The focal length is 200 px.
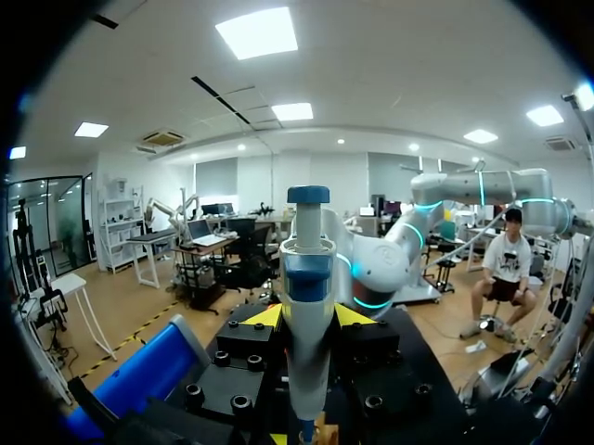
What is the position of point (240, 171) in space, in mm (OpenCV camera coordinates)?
(-1905, -1743, 5314)

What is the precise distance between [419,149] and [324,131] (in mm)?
2624

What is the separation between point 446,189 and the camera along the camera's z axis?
470 millimetres

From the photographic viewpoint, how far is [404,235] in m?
0.444

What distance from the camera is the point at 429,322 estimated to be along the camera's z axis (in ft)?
5.208

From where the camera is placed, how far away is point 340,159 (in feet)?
16.411

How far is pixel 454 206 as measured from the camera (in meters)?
4.386

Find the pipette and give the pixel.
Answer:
(306,278)

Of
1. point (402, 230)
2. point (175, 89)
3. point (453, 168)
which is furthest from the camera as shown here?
point (453, 168)

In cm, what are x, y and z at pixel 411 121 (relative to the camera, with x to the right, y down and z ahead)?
(186.6, -196.2, 274.7)

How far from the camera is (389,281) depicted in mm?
285

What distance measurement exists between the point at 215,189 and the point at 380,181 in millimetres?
4847

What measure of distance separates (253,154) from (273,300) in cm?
424.0

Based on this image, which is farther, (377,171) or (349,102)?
(377,171)

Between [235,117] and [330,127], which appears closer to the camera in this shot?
[235,117]

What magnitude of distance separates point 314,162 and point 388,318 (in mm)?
4927

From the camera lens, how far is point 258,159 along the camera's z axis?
5215 mm

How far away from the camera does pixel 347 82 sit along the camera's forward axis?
183.5 cm
